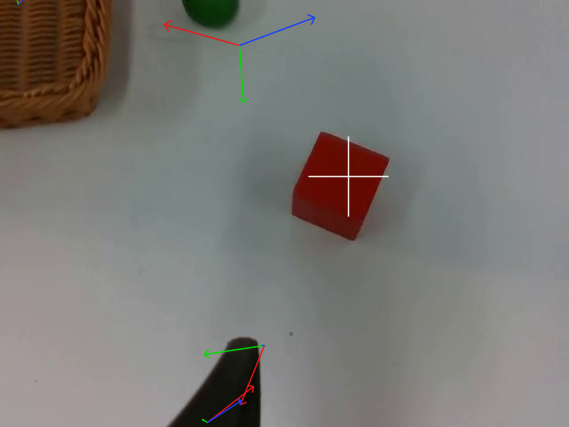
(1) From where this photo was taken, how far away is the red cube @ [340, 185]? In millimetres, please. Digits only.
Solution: 341
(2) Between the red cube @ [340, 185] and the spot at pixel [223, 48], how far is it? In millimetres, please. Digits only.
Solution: 166
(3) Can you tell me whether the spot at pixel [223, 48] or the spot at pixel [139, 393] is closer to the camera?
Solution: spot at pixel [139, 393]
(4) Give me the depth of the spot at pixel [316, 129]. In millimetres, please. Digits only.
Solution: 407
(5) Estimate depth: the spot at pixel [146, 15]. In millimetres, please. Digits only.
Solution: 437
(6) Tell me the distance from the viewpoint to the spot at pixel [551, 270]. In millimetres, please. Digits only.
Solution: 375
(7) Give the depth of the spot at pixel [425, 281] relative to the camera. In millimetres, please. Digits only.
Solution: 372
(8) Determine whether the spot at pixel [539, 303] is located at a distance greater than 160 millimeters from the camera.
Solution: Yes.
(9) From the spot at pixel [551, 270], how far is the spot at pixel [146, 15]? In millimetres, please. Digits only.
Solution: 361
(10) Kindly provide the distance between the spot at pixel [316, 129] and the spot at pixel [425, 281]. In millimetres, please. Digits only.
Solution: 137
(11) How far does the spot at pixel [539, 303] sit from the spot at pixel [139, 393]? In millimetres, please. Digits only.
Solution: 270
